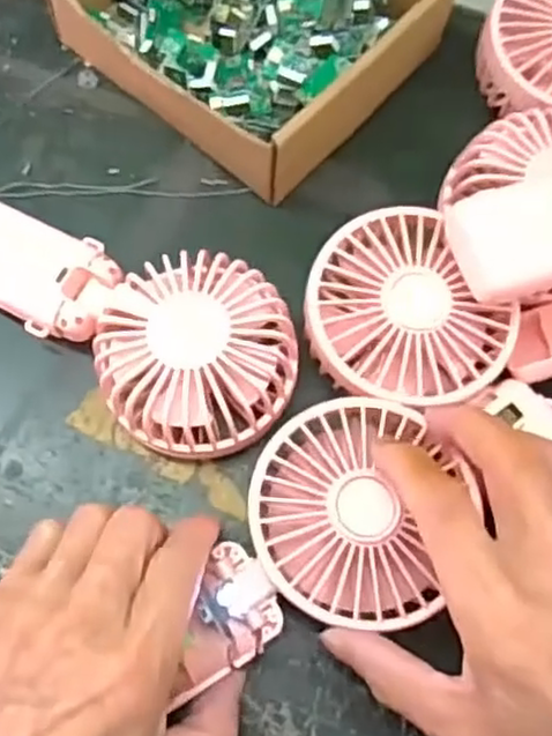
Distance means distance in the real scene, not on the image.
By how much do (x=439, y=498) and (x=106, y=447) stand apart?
15.8 centimetres

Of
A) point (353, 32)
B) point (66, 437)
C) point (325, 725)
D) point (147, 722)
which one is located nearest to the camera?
point (147, 722)

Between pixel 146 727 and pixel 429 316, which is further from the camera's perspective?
pixel 429 316

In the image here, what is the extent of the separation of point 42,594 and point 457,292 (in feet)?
0.674

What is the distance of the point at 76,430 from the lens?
0.358 m

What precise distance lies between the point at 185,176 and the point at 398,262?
0.129 metres

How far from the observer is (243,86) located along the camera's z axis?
39.2 cm

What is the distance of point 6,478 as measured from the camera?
348mm

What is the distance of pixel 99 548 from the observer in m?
0.289

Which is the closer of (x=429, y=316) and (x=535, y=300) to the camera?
(x=429, y=316)

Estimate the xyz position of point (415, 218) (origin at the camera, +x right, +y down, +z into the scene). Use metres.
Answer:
(0.060, -0.065, 0.349)

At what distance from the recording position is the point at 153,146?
0.410m

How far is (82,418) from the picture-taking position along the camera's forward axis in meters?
0.359

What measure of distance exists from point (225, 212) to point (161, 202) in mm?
33

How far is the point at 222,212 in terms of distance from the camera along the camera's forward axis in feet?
1.313

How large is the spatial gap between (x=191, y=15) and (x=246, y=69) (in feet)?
0.187

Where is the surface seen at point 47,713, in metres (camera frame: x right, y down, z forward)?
(-0.075, 0.112, 0.253)

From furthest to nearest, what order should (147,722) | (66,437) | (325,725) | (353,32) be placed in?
(353,32), (66,437), (325,725), (147,722)

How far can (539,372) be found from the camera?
34.6 centimetres

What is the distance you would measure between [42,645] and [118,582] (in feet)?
0.107

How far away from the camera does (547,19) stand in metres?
0.386

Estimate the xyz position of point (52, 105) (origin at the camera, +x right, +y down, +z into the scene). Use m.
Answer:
(-0.121, -0.142, 0.411)

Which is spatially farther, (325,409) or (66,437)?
(66,437)
